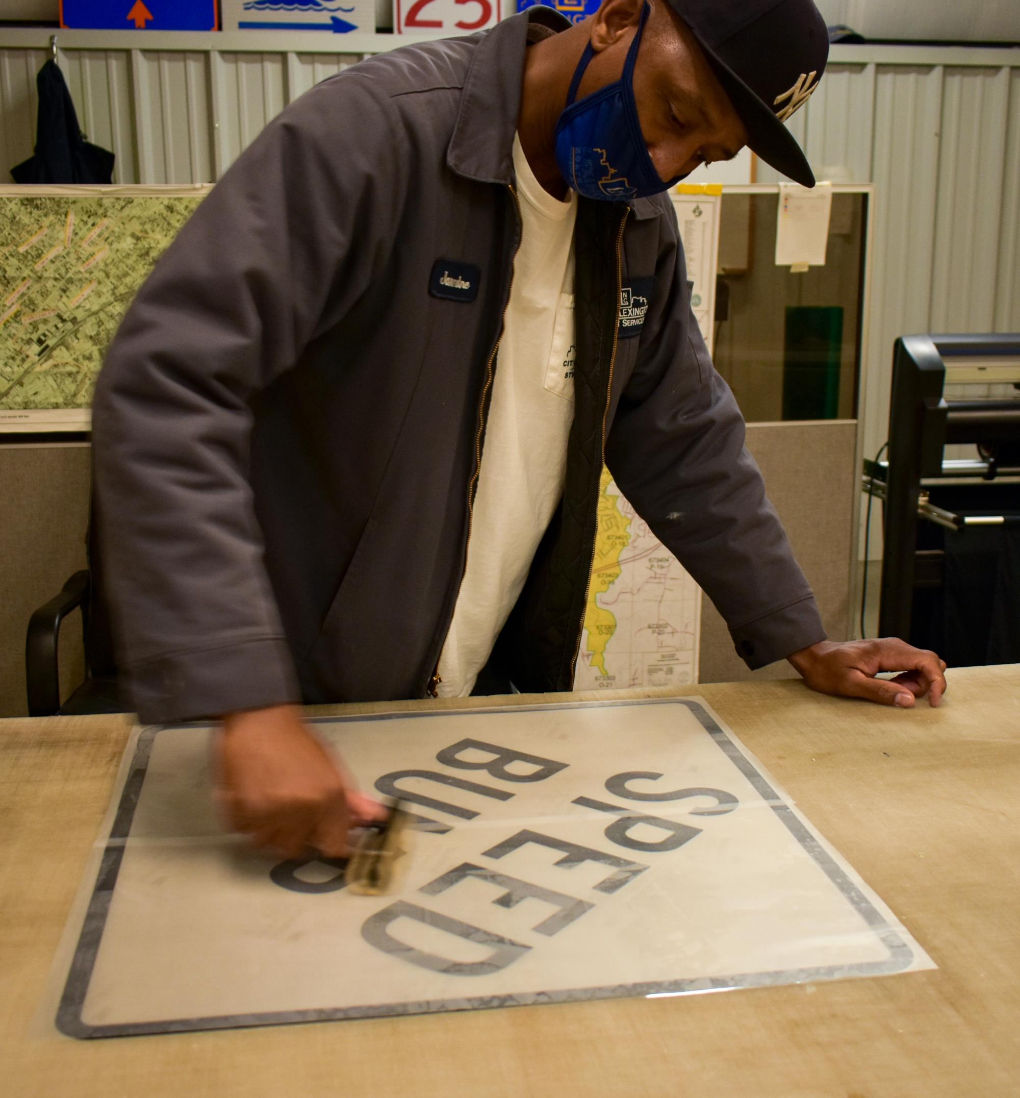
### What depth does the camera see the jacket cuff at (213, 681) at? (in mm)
1412

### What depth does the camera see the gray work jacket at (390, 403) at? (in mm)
1748

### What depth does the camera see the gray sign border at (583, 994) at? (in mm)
1235

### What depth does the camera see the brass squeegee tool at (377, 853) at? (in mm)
1414

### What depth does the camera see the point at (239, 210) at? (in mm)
1527

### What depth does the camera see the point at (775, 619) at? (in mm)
1951

